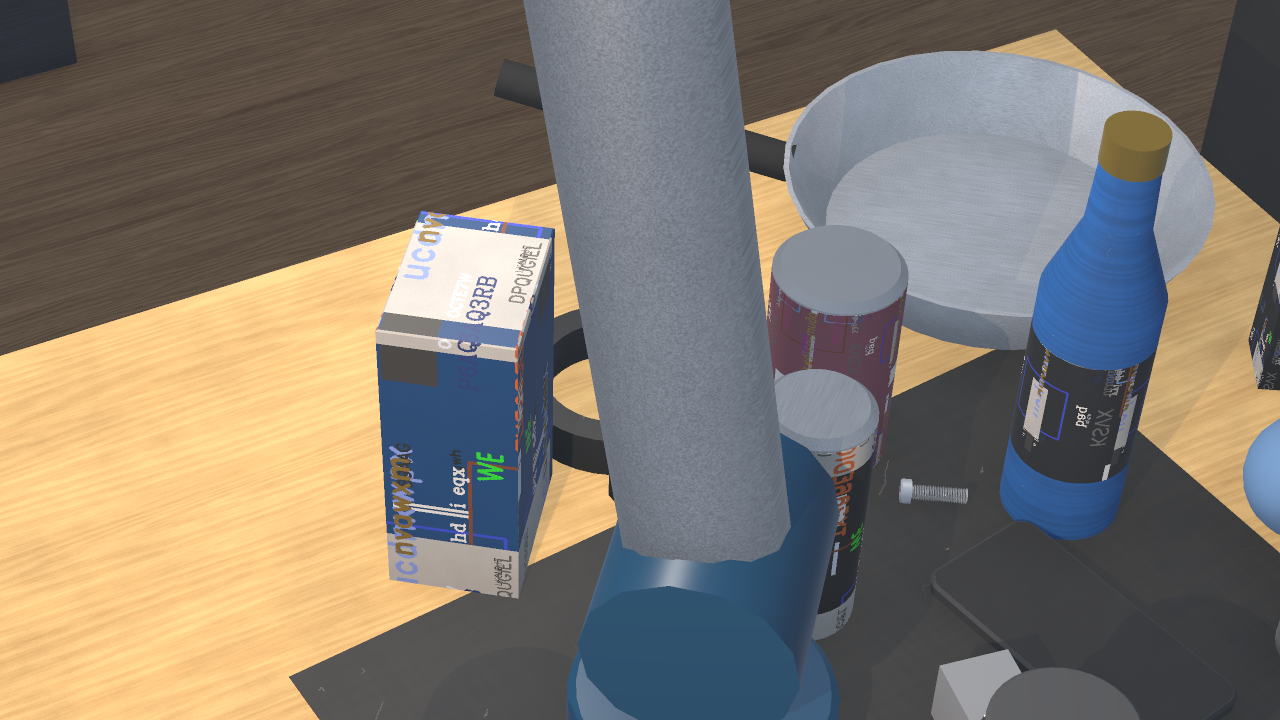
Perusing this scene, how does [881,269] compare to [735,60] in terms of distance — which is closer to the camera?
[735,60]

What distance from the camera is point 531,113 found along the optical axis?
2614 mm

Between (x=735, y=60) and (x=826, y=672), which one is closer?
(x=735, y=60)

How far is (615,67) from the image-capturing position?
0.798 m

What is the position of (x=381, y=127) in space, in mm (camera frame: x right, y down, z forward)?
(-282, -254, 2586)

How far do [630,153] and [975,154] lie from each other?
0.617 metres

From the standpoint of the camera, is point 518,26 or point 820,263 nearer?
point 820,263

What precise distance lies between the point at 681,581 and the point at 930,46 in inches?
73.83

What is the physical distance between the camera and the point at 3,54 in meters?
2.596

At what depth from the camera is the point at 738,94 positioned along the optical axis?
0.839m

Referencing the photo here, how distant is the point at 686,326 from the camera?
2.859 feet

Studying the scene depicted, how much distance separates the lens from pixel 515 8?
2.764m

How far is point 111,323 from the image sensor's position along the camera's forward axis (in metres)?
1.274

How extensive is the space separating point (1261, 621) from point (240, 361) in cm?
53.9

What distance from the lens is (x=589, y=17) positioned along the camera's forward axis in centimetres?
78.6

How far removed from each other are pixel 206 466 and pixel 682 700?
0.329 m

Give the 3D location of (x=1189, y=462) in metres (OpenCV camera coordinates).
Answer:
(0.284, 0.053, 1.222)
